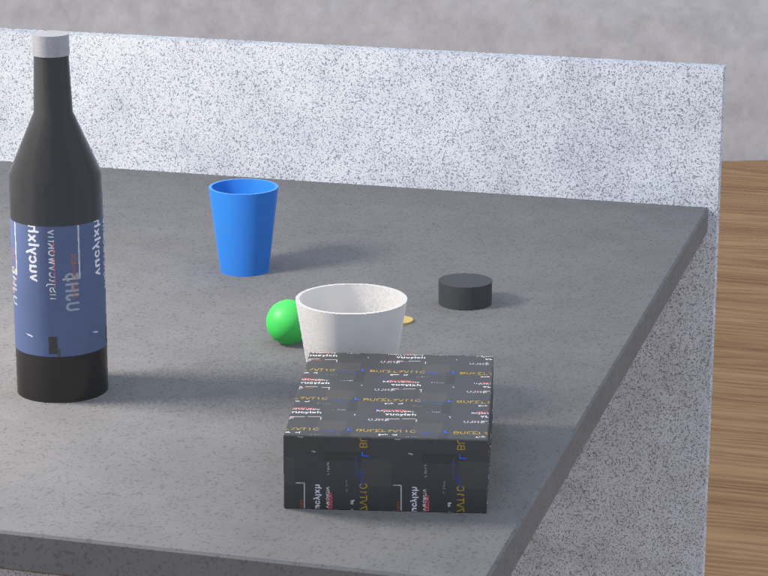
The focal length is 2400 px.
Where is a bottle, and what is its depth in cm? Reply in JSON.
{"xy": [57, 242], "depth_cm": 194.4}
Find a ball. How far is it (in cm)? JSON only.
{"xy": [284, 322], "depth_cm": 211.9}
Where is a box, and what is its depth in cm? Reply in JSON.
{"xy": [391, 433], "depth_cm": 173.9}
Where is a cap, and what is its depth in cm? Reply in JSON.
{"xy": [465, 292], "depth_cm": 224.1}
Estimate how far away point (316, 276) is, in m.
2.359
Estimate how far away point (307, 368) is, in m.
1.887
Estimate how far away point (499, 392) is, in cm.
201.2
